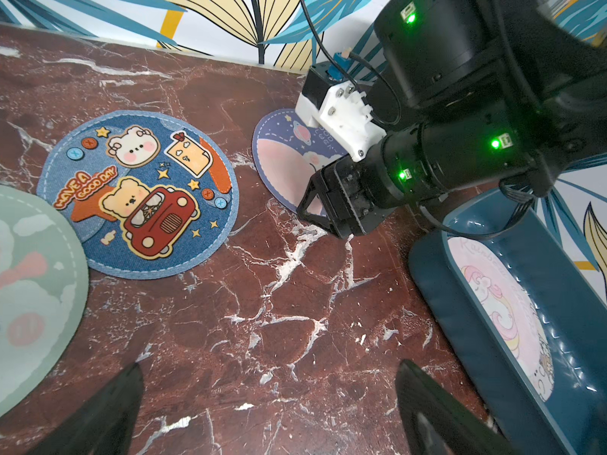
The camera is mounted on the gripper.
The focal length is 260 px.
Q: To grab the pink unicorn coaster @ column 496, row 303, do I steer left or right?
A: right
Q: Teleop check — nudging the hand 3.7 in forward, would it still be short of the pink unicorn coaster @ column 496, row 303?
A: yes
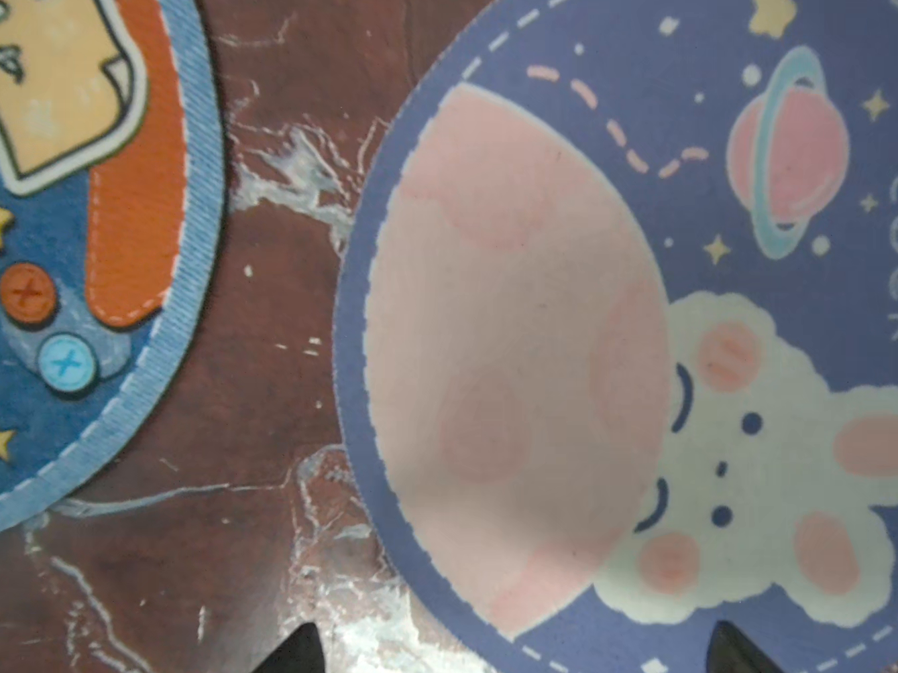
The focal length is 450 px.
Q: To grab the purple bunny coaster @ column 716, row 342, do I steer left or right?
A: right
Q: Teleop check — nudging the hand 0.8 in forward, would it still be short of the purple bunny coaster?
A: yes
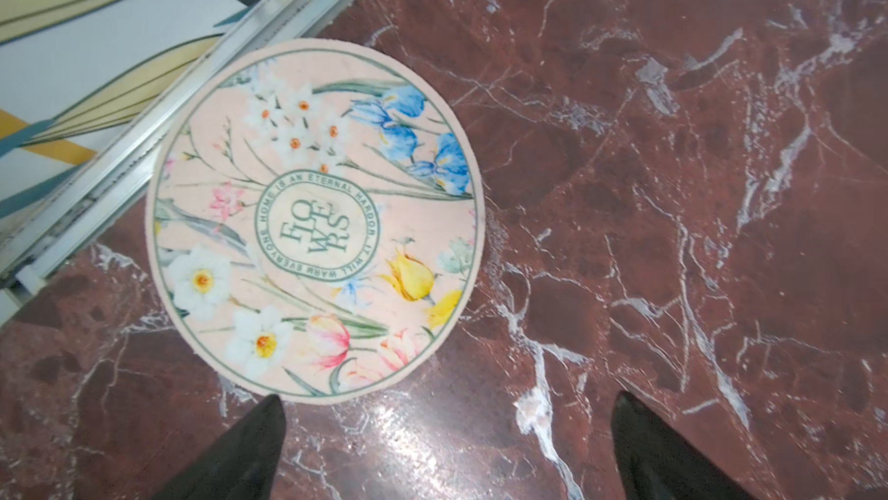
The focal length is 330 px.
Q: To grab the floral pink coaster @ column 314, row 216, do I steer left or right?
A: left
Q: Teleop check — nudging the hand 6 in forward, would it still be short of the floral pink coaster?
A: no
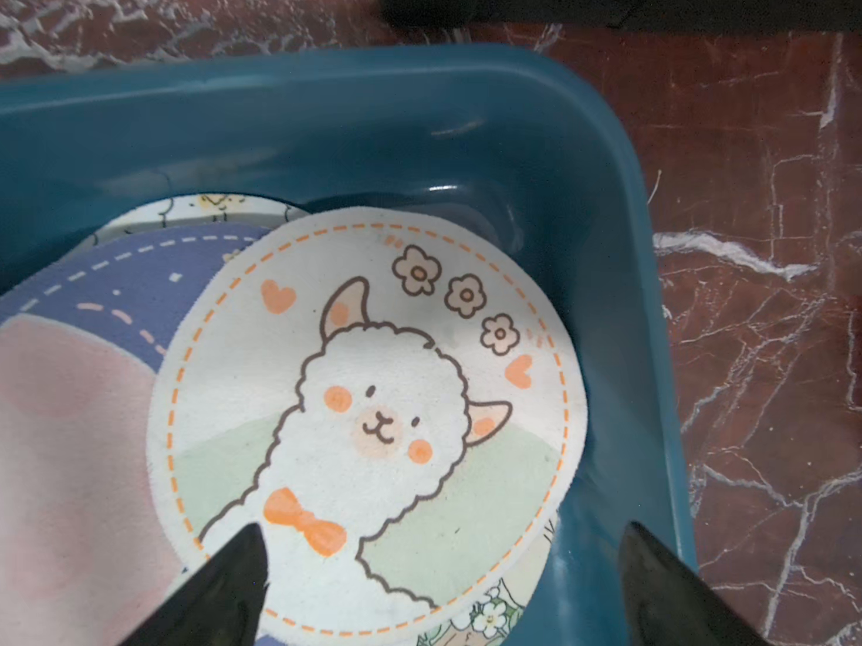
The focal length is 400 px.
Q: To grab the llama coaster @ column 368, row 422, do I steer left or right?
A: left
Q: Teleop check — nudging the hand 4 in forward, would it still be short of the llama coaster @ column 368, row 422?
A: no
